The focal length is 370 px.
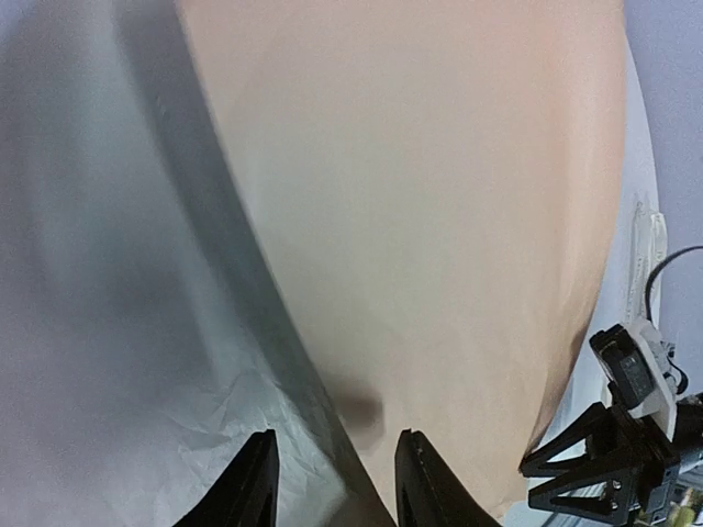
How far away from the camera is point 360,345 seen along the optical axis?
0.159 m

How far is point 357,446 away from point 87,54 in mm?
197

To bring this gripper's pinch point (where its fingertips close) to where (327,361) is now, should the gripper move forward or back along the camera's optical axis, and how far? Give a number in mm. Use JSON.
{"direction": "forward", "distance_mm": 57}

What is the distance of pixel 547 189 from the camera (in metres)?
0.238

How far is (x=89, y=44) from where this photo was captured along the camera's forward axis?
0.097m

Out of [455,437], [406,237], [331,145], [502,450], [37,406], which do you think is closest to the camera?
[37,406]

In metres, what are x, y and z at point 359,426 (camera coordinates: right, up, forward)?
(0.008, -0.078, 0.160)

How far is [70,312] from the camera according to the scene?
0.100m

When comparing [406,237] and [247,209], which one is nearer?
[247,209]

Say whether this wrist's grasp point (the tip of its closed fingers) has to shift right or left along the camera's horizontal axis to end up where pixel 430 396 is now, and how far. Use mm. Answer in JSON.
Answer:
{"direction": "right", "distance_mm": 46}

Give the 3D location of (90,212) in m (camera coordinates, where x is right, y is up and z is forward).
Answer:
(-0.082, 0.014, 0.103)

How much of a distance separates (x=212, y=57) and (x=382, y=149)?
82 mm

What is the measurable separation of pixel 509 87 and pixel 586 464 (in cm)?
25.9

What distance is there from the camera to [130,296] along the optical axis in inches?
4.37

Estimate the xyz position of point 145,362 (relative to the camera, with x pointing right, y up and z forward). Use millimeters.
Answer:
(-68, -37, 114)

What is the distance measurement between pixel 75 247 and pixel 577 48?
1.394 feet

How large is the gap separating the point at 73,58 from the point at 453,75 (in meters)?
0.183

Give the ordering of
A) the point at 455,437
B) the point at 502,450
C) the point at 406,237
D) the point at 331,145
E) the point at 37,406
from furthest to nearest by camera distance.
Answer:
the point at 502,450
the point at 455,437
the point at 406,237
the point at 331,145
the point at 37,406

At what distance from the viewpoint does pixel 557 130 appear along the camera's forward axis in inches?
9.79

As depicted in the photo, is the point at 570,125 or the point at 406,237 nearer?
the point at 406,237

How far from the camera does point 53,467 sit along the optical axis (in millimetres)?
93

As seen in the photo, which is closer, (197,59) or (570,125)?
(197,59)

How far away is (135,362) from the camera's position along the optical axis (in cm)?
11.2

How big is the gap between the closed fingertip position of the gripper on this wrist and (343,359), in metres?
0.061

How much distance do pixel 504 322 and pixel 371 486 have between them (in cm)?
12.4

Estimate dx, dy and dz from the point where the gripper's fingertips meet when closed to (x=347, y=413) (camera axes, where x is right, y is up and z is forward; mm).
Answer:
(2, -18, 63)

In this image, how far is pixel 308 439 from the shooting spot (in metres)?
0.147
